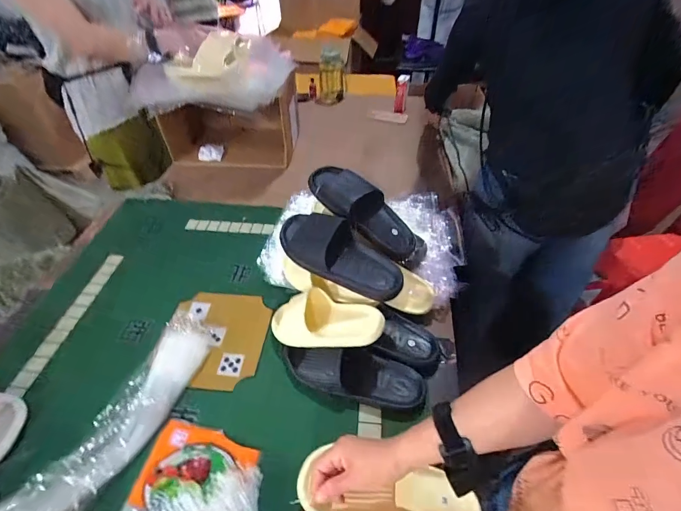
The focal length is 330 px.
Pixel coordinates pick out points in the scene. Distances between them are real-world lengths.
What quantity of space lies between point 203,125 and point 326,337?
100.8 centimetres

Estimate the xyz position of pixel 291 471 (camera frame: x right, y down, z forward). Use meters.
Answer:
(-0.077, 0.339, 0.519)

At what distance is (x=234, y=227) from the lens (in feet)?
2.991

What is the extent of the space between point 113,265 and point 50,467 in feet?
1.504

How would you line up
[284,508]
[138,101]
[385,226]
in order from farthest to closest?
[138,101] > [385,226] > [284,508]

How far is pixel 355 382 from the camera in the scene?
585 millimetres

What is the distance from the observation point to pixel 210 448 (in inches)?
21.39

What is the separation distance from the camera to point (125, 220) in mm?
919

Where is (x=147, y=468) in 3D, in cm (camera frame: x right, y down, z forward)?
(-30.4, 33.7, 52.2)

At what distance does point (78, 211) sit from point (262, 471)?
1.169 metres

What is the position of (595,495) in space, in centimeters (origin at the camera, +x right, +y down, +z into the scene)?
(18.9, 17.7, 24.4)

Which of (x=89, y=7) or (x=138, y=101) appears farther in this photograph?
(x=138, y=101)

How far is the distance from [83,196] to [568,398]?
1.449m

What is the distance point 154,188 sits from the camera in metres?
1.061

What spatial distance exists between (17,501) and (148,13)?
3.856 feet

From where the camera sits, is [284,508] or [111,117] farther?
[111,117]

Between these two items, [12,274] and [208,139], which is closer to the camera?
[12,274]

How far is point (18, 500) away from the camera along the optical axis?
481mm

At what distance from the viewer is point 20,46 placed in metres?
1.958

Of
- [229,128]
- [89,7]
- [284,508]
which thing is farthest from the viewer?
[229,128]

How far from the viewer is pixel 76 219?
122.5 centimetres

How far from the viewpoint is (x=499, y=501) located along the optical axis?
47.7cm

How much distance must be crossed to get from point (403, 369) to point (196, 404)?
0.380 metres
